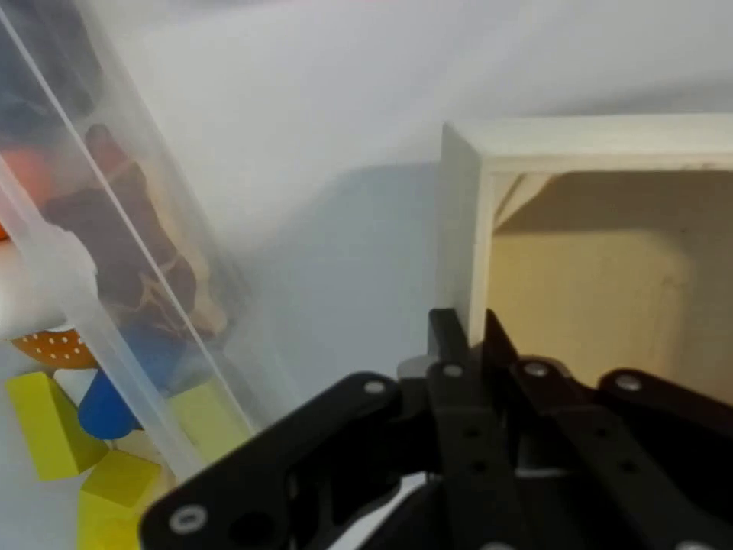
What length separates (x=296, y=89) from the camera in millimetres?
229

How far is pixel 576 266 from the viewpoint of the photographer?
211mm

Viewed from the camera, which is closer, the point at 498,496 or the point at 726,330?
the point at 498,496

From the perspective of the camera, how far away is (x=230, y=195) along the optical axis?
0.835 feet

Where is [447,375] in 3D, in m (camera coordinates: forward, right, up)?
(0.126, 0.018, -0.023)

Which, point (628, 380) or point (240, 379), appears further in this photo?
point (240, 379)

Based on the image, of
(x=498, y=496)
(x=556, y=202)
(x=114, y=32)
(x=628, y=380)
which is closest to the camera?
(x=498, y=496)

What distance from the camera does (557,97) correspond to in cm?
21.5

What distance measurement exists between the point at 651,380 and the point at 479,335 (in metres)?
0.041

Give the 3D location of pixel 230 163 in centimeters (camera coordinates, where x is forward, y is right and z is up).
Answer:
(24.8, -6.0, 4.9)

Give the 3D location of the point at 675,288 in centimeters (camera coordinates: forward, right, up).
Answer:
(21.6, 11.9, -0.5)

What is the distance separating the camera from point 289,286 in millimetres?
271

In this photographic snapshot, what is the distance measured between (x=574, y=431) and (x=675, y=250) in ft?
0.468

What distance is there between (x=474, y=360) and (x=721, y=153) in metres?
0.074

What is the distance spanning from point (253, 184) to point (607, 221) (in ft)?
0.483

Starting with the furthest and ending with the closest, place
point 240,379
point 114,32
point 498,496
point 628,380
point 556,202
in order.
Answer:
point 240,379
point 114,32
point 556,202
point 628,380
point 498,496

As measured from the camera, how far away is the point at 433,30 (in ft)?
0.694

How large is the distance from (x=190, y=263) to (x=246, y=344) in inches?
2.00

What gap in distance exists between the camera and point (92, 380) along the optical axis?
1.006 ft

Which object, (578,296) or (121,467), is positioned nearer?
(578,296)

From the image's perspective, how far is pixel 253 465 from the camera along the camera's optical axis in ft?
0.314

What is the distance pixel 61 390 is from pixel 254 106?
19.7cm

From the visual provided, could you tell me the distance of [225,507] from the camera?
0.284 feet
